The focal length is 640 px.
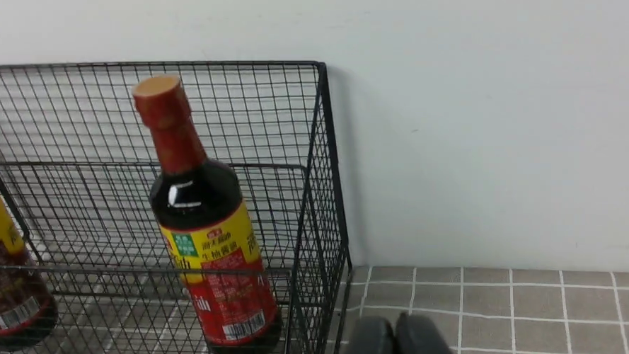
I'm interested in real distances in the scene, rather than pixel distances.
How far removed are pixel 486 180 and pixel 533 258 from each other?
110 millimetres

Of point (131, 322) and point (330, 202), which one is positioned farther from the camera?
point (131, 322)

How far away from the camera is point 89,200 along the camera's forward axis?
2.251 ft

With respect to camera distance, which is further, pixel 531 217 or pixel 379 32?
pixel 531 217

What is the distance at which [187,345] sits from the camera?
613mm

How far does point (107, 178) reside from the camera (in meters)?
0.660

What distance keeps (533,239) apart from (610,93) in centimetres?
17.2

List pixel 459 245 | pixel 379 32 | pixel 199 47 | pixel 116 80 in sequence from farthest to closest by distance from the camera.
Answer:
pixel 459 245 > pixel 116 80 > pixel 199 47 > pixel 379 32

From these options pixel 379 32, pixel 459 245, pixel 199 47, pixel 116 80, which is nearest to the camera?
pixel 379 32

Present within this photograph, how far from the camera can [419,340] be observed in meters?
0.100

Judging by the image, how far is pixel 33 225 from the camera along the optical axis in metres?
0.726

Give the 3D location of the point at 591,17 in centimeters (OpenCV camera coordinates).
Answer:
(20.3, -11.7, 46.0)

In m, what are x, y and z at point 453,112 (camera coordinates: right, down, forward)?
(0.117, -0.055, 0.535)

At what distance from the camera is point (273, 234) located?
667 mm

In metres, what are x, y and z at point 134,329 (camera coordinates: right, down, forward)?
(-0.173, 0.148, 0.639)

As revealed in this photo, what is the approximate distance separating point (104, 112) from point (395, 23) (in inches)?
11.22

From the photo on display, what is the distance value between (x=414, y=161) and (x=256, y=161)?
0.150m

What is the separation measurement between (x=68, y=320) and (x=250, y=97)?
0.979 ft

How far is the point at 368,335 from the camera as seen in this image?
4.08 inches

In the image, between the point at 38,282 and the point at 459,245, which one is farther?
the point at 459,245

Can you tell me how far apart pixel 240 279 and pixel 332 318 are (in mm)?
158

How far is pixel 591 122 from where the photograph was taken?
0.515 meters

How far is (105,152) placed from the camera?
25.30 inches
